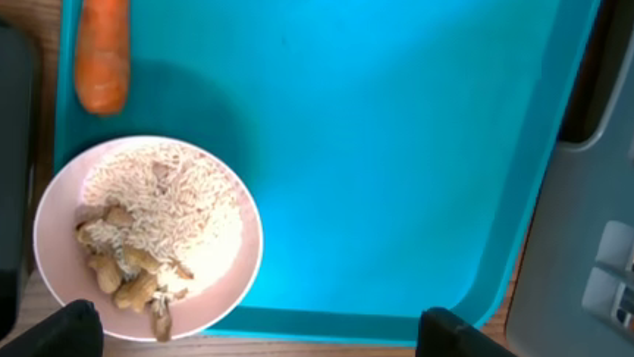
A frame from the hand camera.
1. State the distance between the gripper fingertips and the teal tray at (372, 94).
About 22.3cm
2. Camera view: the grey dish rack at (620, 310) left or right of the gripper?
Right
3. From the fingertips, how far forward (along the gripper axis) is the grey dish rack at (620, 310)?
About 13.7cm
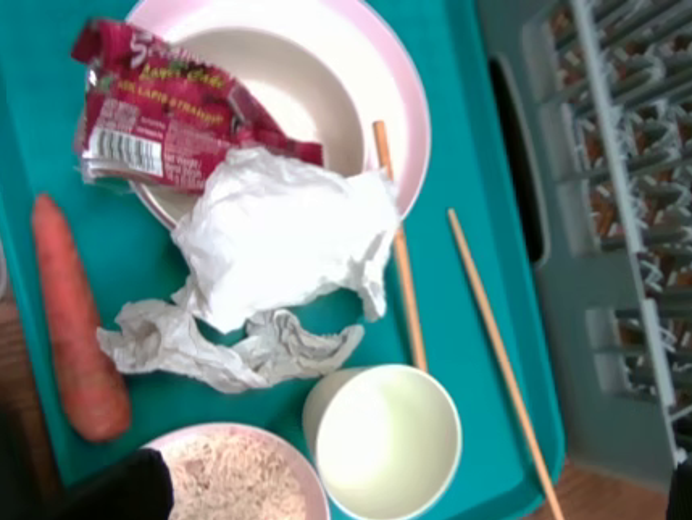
4. State the distance between the gripper fingertips and the small white cup at (381, 414).
About 20.1cm
5. Camera view: the orange carrot at (91, 386) left or right of the gripper?
Left
6. From the fingertips, how far forward (along the gripper axis) is the red wrapper at (170, 112)?
About 19.9cm
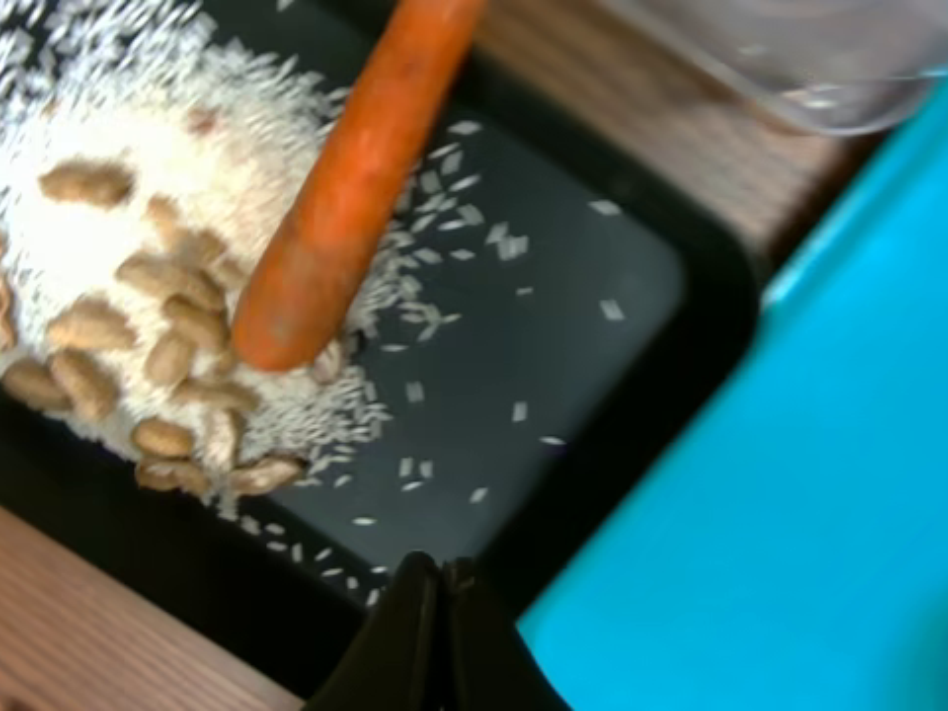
7. State the distance between the gripper fingertips and the black tray at (613, 382).
About 12.0cm
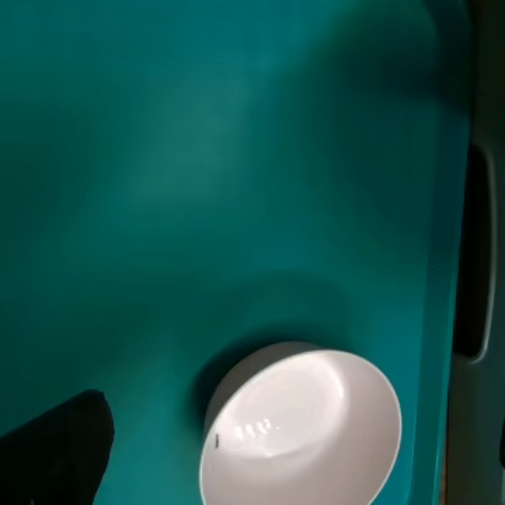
8. State the distance between the gripper fingertips and the teal tray at (174, 166).
About 18.0cm
